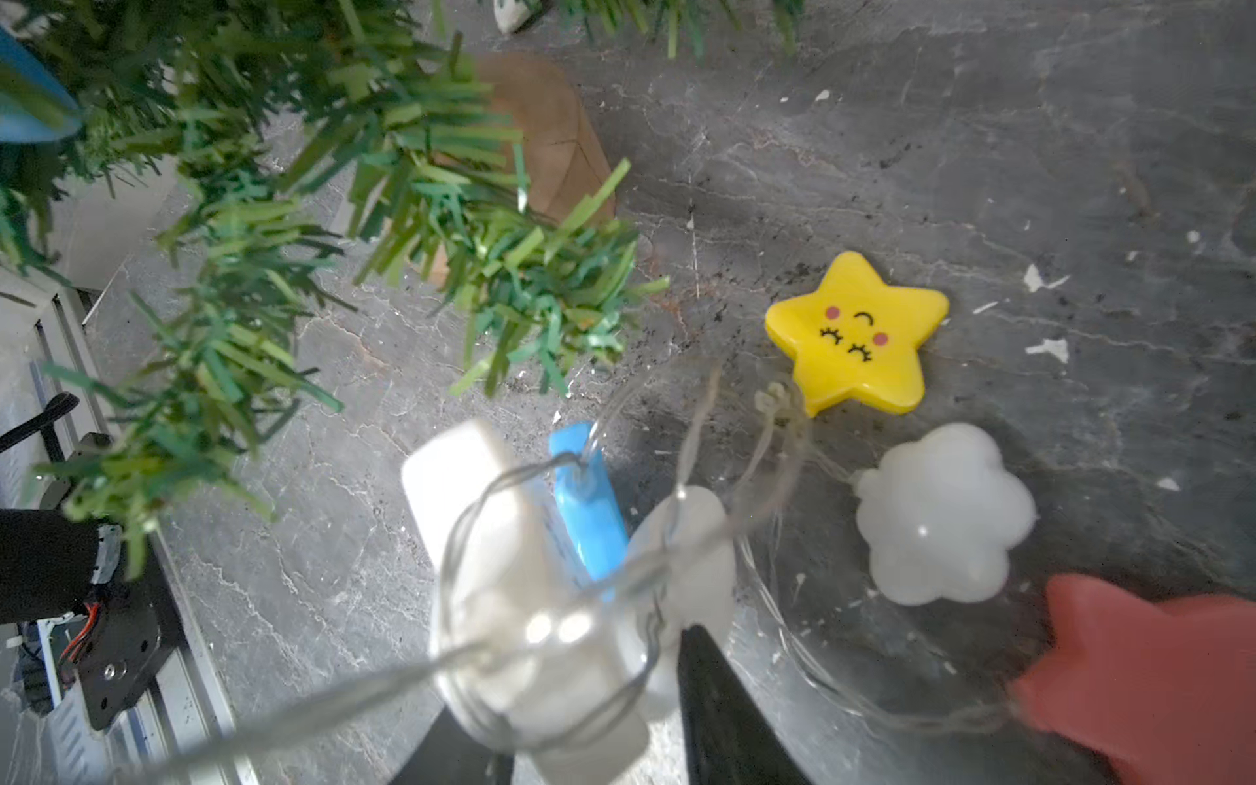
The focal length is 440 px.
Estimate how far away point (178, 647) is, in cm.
26.1
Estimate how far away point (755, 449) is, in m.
0.174
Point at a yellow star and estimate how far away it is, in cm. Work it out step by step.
Pixel: (852, 331)
Opposite edges: (830, 406), (870, 265)
Span in pixels = √((870 − 830)² + (406 − 265)²) = 147 px
Real span ≈ 5.1 cm
Distance from the camera = focal length × real span / span in pixels = 440 × 5.1 / 147 = 15.3 cm
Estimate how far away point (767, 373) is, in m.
0.179
